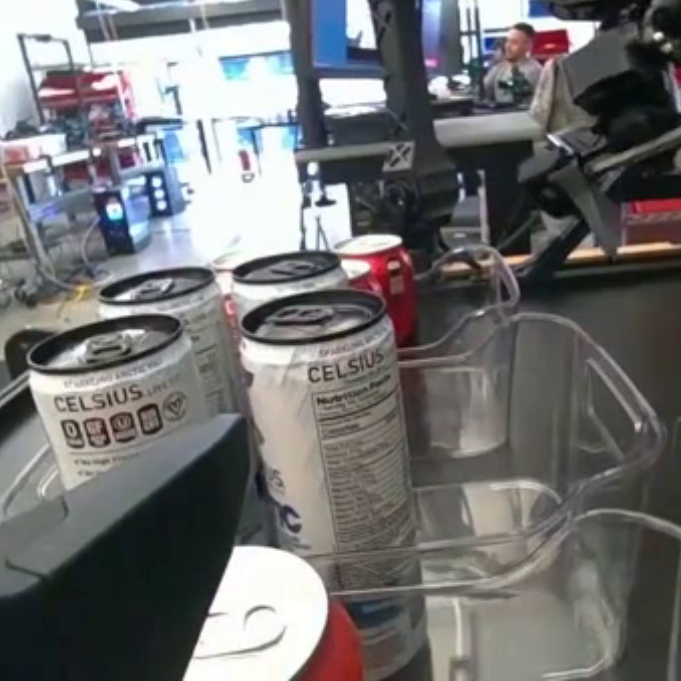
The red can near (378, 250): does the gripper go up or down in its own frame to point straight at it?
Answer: Down.
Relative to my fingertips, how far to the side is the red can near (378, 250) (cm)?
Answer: 4.0 cm left.
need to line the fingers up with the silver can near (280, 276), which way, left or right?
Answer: Left.
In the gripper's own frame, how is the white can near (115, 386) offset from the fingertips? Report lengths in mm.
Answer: 117 mm left, then 43 mm down, then 110 mm forward.
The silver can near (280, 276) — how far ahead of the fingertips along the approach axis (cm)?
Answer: About 20.9 cm.
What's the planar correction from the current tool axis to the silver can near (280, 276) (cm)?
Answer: 7.8 cm left, then 3.0 cm down.
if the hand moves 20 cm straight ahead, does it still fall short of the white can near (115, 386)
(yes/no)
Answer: No.
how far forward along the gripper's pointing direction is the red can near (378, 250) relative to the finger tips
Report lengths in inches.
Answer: About 14.7 in.
